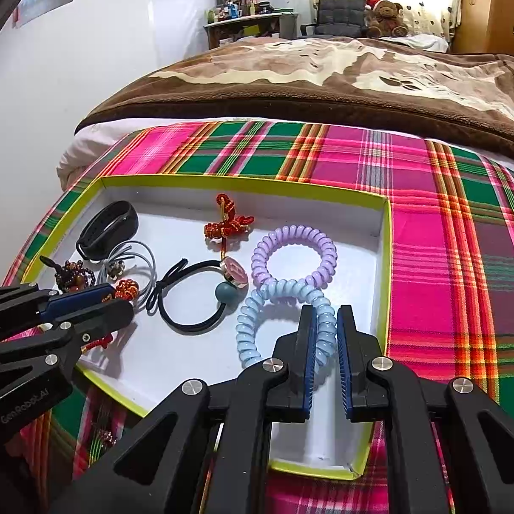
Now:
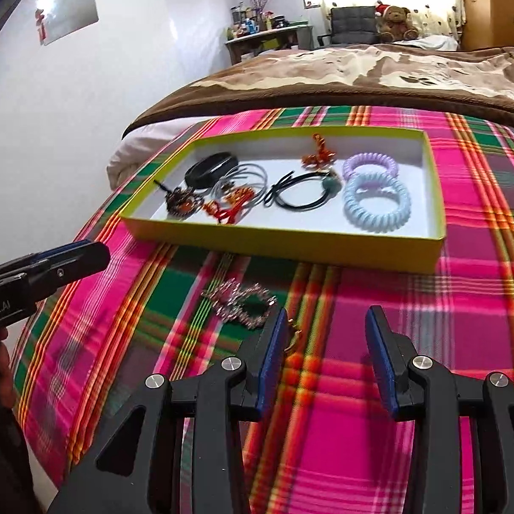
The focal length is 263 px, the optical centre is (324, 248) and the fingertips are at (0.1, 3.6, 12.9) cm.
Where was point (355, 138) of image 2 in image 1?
[283, 199]
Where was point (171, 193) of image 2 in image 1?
[61, 270]
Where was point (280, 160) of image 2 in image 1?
[187, 221]
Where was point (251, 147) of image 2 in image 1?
[158, 195]
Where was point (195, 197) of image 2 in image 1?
[87, 274]
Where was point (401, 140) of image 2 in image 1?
[349, 207]
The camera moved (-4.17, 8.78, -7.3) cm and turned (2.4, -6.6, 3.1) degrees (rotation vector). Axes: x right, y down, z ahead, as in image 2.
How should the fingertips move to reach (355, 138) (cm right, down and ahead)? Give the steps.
In image 1: (283, 199)
Lens distortion: too large to triangulate
Depth ≈ 25.0 cm
Right of the camera ≈ 3.2 cm
Down from the camera ≈ -11.2 cm
Offset = (right, down, depth) − fingertips = (3.2, -11.2, 25.0) − (0.1, 3.6, 12.9) = (3.1, -14.8, 12.1) cm
Would closing now pinch that exact spot? no
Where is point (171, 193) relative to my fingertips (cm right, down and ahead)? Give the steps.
In image 1: (61, 270)
Lens distortion: too large to triangulate
Depth ≈ 22.1 cm
Right of the camera ≈ -14.8 cm
Down from the camera ≈ -5.3 cm
Offset = (right, down, depth) − fingertips = (-14.8, -5.3, 22.1) − (0.1, 3.6, 12.9) = (-14.9, -8.9, 9.2) cm
Would closing now pinch that exact spot? no
